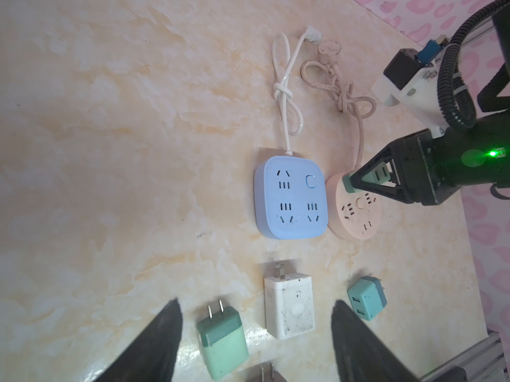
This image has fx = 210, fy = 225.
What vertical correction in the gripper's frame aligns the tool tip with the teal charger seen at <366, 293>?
0.172 m down
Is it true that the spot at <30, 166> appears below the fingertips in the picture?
no
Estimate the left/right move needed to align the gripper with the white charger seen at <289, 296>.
0.042 m to the right
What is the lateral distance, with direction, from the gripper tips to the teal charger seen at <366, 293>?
0.162 m to the right
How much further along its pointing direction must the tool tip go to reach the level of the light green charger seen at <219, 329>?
0.068 m
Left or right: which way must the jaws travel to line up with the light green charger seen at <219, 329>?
left
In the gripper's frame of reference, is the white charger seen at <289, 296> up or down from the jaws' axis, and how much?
0.121 m down
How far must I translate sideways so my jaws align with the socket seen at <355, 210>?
0.154 m to the right
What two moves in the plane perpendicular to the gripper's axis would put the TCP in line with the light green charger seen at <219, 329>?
0.032 m to the left, 0.118 m down
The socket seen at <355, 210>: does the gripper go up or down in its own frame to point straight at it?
down
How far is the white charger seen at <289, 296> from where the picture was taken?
0.242 m
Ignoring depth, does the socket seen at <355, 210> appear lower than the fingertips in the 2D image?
no
